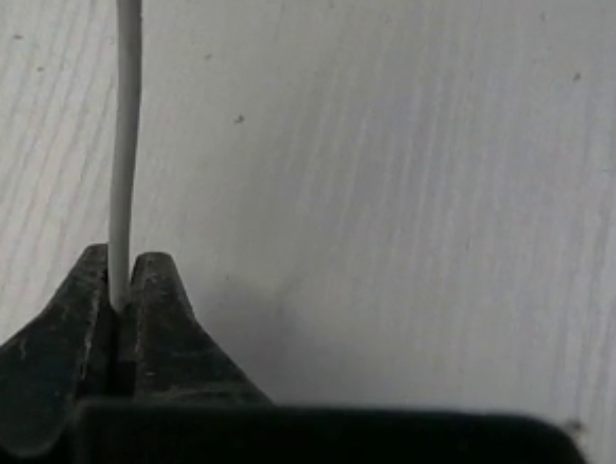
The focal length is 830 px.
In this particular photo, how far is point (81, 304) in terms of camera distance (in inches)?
4.35

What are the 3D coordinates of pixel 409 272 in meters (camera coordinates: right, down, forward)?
(0.019, 0.008, 0.170)

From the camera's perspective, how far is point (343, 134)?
176 mm

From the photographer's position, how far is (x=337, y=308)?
0.171 m

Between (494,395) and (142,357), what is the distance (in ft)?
0.297

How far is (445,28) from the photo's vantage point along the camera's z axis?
0.177 m

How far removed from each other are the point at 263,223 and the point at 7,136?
0.064 m

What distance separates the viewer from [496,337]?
0.167 m

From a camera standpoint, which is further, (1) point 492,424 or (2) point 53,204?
(2) point 53,204

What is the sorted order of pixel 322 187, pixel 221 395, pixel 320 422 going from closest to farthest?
pixel 320 422, pixel 221 395, pixel 322 187

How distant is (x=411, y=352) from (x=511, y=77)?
58 mm

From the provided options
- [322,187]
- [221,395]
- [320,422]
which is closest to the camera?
[320,422]

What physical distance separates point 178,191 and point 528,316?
7.4 centimetres

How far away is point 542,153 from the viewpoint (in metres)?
0.171

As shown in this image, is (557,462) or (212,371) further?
(212,371)

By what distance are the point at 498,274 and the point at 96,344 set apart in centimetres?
9.3

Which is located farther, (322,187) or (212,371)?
(322,187)

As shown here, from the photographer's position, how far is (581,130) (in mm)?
171

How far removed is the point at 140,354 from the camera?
0.309 feet

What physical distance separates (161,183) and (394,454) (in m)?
0.150

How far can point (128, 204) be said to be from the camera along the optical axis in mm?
174

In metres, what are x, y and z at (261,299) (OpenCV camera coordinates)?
(-0.010, 0.014, 0.173)

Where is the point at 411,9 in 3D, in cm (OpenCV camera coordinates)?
(2.1, -4.7, 17.8)
